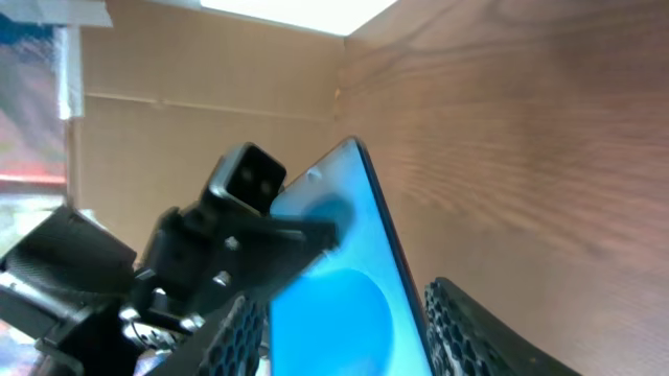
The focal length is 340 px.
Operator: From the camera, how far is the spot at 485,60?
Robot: Its depth is about 40.8 cm.
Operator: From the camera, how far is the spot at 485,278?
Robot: Its depth is about 39.4 cm.
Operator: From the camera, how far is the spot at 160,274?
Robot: Its depth is about 17.9 cm.
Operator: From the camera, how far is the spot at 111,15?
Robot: Its depth is about 69.4 cm.
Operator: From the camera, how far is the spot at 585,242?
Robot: Its depth is about 29.0 cm.
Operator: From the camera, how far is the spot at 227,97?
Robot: Its depth is about 79.5 cm.
